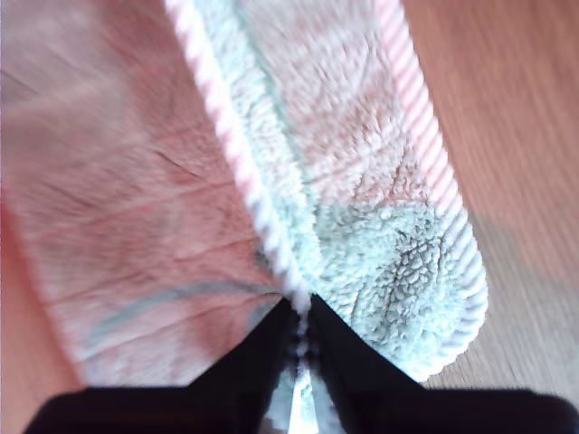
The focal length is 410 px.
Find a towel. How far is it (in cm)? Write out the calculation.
Location: (157, 176)
Endpoints: (8, 194), (456, 188)
Size in the image = sqrt((456 - 8)^2 + (194 - 188)^2) = 448 px
Physical size: about 16.5 cm
Distance = focal length * physical size / size in the image = 410 * 16.5 / 448 = 15.1 cm
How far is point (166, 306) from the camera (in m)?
0.154
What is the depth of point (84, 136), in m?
0.146
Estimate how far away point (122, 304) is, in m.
0.153
